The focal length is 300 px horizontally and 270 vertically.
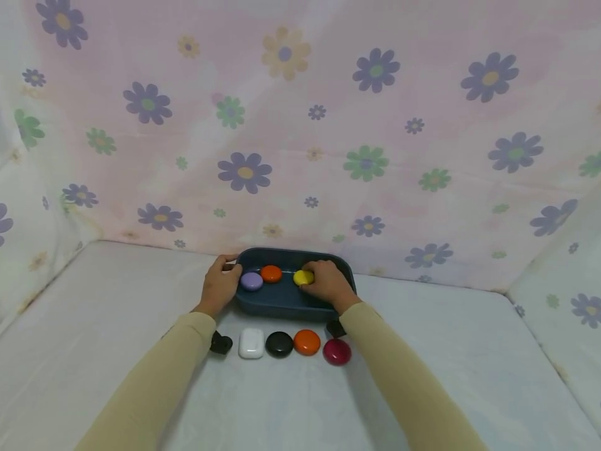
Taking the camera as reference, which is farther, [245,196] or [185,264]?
[185,264]

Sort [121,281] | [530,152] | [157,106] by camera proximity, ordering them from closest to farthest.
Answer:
[157,106], [530,152], [121,281]

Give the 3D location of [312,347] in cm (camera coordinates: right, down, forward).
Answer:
(2.1, 24.6, 54.9)

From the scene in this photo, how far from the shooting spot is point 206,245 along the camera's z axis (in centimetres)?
69.4

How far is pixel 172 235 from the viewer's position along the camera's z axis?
67.4 centimetres

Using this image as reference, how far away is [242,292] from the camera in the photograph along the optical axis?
0.617m

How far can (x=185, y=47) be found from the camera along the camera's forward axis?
0.397 m

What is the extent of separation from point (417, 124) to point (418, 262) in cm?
35.5

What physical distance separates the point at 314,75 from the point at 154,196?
39.3 centimetres

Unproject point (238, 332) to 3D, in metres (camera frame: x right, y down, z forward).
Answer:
(-0.114, 0.217, 0.539)

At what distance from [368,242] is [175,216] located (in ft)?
1.386

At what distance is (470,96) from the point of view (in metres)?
0.454

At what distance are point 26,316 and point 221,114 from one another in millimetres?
542

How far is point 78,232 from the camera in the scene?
2.097 feet

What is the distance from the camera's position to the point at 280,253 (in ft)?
2.241

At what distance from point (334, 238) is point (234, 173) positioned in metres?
0.269

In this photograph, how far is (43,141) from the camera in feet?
1.550

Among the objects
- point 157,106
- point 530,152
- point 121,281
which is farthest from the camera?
point 121,281

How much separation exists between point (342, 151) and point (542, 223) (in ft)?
1.360

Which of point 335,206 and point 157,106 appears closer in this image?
point 157,106

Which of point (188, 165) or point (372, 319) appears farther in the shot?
point (188, 165)

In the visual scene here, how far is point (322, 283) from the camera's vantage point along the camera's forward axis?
0.601 m

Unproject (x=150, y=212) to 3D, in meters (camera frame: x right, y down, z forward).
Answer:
(-0.316, -0.031, 0.607)
